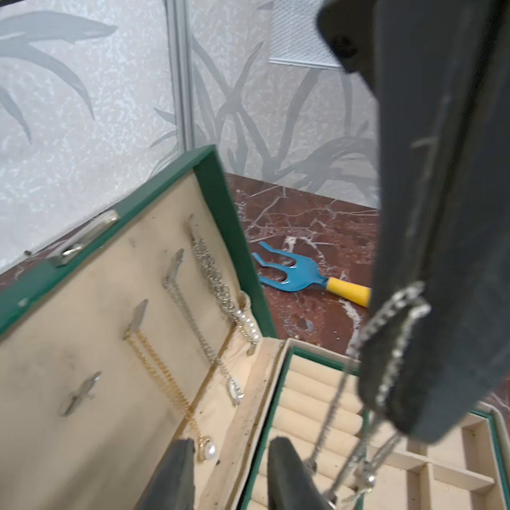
What's the range from the camera to the pearl located at (171, 386)?
Looks like 7.4 inches.
Give the lateral move that would center the gripper on the pearl located at (171, 386).
It's 1.4 inches left.
